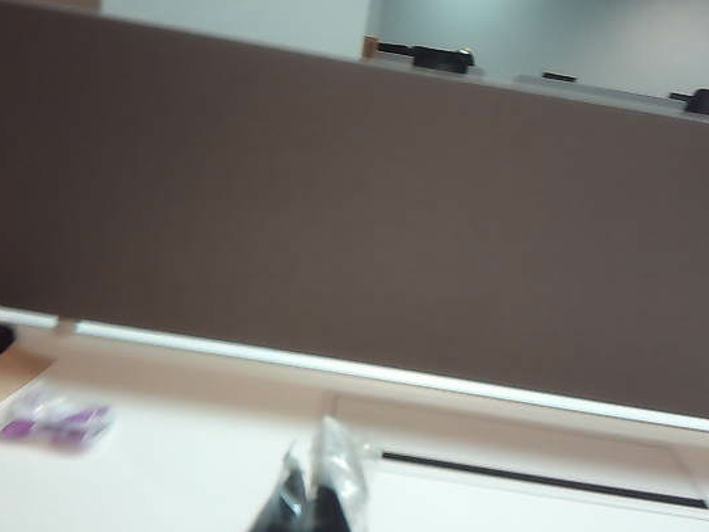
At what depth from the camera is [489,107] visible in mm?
560

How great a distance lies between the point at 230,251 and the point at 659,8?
4688 millimetres

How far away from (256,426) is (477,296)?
262 millimetres

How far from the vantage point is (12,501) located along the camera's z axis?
1.506 feet

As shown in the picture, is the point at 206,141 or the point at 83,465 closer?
the point at 83,465

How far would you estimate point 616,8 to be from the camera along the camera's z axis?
4.338 m

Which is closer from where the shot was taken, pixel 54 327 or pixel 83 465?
pixel 83 465

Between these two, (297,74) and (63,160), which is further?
(63,160)

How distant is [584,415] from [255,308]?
395mm

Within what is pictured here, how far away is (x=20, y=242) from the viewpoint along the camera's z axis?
25.47 inches

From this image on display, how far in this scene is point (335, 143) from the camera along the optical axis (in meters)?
0.582

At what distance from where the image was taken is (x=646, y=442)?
2.150 ft

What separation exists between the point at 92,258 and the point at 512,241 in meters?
0.446

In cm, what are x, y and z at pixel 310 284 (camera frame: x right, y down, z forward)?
(-4.7, 2.0, 64.2)

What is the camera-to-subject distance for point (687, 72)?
4.346m

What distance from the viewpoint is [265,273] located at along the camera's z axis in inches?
25.23

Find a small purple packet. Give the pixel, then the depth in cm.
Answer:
(53, 422), 53.2 cm

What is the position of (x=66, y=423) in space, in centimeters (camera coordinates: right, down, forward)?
(-25.3, 13.8, 53.4)
